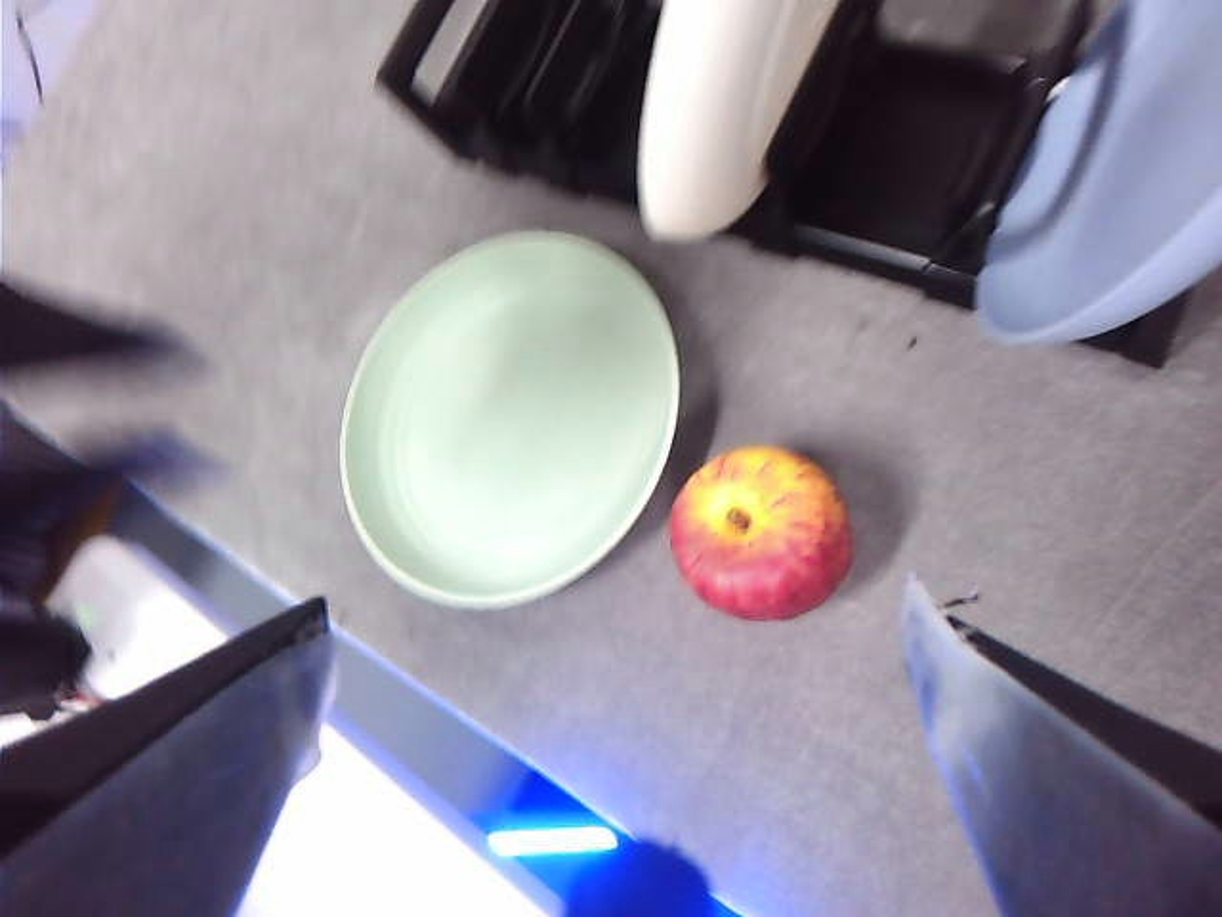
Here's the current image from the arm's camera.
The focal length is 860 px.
> Is it a mistake to think the green plate seen at (510, 411) is larger in real life than the apple seen at (760, 535)?
no
> Which would you need a bigger bag to carry, the apple seen at (760, 535) or the green plate seen at (510, 411)?
the green plate
